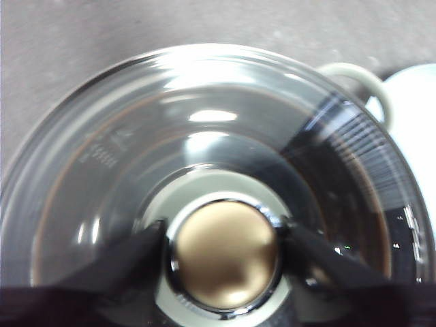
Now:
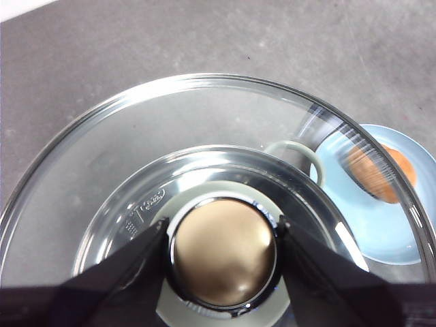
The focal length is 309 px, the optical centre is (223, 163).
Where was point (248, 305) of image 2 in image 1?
moved
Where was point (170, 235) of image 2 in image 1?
moved
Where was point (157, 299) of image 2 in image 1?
on the gripper
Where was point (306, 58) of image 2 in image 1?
out of view
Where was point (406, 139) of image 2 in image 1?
out of view
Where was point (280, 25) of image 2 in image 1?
out of view
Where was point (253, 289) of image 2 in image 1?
moved
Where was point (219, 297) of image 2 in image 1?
moved
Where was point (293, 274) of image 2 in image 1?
on the gripper
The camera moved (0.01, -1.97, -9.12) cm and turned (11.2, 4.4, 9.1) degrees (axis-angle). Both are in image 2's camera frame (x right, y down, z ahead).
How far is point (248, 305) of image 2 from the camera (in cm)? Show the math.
Same point in image 1: it moved, so can't triangulate
Depth by eye ≈ 10.2 cm
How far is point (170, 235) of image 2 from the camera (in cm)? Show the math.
Same point in image 1: it moved, so can't triangulate
Depth by eye ≈ 11.5 cm
